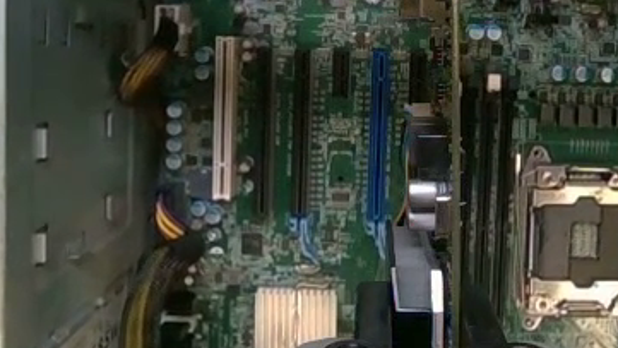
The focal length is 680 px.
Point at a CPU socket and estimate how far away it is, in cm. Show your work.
Location: (588, 218)
Edges: (583, 315), (586, 166)
Apparent size = √((586 − 583)² + (315 − 166)²) = 149 px
True size ≈ 8.2 cm
Distance = focal length × true size ÷ apparent size = 680 × 8.2 ÷ 149 = 37.4 cm
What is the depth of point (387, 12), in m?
0.360
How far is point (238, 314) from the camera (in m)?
0.371
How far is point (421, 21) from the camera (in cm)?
36.1
